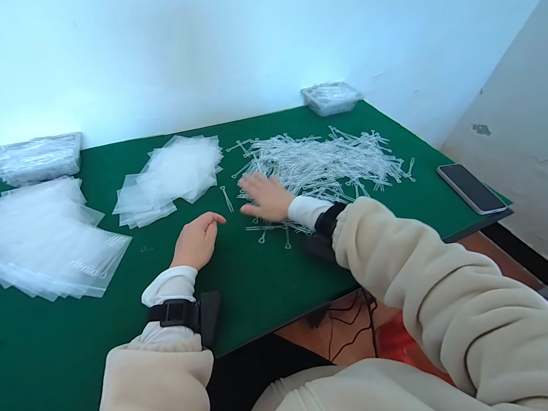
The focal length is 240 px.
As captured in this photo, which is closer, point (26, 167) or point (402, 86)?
point (26, 167)

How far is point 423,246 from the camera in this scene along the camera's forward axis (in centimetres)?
30.4

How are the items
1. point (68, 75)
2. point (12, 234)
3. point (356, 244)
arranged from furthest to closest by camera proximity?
point (68, 75) > point (12, 234) > point (356, 244)

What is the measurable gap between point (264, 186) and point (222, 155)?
0.626ft

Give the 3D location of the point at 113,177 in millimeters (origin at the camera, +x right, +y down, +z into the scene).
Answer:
(-383, -66, 571)

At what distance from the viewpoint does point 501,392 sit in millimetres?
195

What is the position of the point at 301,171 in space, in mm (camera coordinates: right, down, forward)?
(69, -85, 604)

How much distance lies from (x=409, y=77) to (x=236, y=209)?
101.2cm

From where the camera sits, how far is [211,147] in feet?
2.06

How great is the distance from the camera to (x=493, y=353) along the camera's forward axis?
0.21 metres

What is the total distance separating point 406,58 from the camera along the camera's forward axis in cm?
100.9

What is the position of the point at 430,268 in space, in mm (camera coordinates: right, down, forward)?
(188, 76, 286)

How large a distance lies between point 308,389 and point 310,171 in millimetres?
445

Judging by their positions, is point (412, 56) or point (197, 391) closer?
point (197, 391)

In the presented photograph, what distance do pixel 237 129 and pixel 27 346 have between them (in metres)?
0.70

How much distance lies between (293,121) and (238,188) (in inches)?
13.34

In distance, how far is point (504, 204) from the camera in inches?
21.56

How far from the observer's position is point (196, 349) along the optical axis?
320mm

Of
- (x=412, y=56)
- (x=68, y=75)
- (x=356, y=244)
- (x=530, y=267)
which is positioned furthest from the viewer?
(x=530, y=267)

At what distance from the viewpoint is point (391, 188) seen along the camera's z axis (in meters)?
0.59

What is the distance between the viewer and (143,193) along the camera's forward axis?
1.766 feet

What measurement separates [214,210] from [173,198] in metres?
0.10

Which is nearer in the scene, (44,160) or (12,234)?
(12,234)
